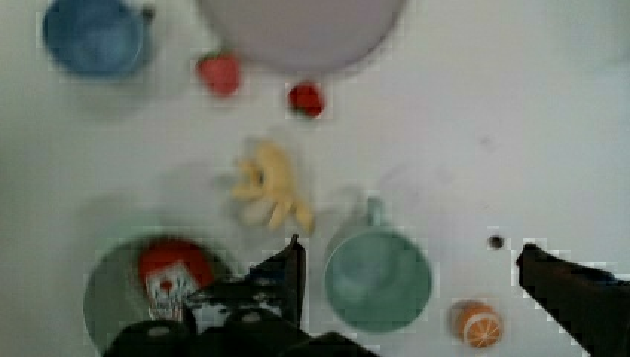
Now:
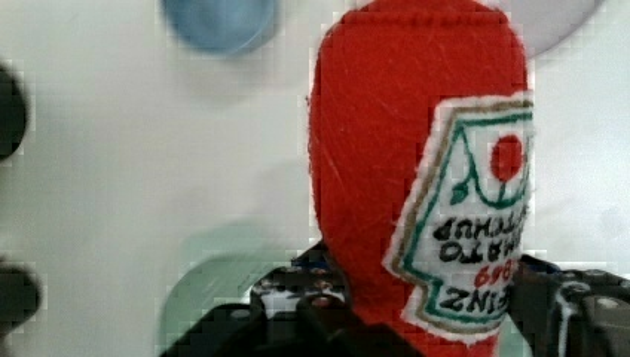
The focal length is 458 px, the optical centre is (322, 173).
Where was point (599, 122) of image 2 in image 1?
out of view
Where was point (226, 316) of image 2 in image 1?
on the gripper
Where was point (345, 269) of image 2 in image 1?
on the gripper
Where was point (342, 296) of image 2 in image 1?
on the gripper
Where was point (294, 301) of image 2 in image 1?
on the gripper
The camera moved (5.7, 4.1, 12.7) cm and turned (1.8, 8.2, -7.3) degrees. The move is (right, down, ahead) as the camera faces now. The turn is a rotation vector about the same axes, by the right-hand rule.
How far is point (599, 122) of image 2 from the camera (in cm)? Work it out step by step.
Match in image 1: out of view, so can't triangulate
Depth by eye ≈ 43.5 cm
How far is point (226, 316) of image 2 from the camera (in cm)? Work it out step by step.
Match in image 1: it moves with the camera, so can't triangulate
Depth by eye ≈ 10.3 cm
